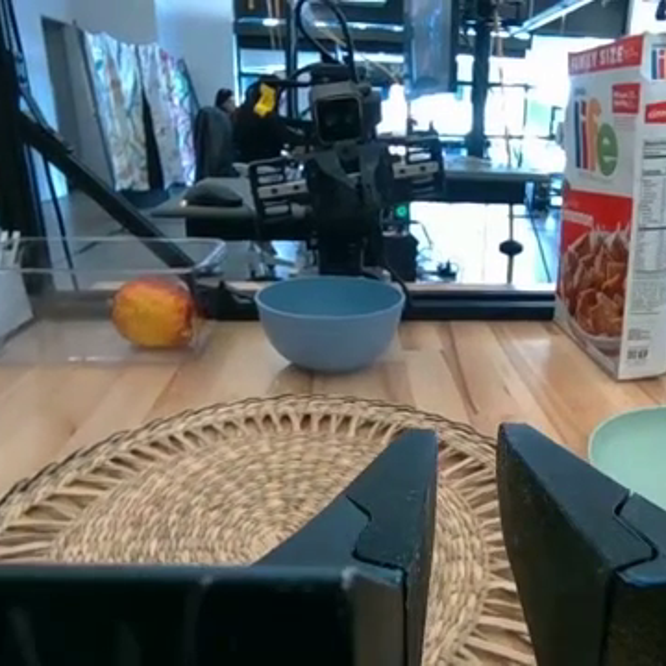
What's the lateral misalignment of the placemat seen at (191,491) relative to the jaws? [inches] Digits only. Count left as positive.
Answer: 6.2
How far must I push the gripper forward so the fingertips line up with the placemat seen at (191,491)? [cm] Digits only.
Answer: 23.5
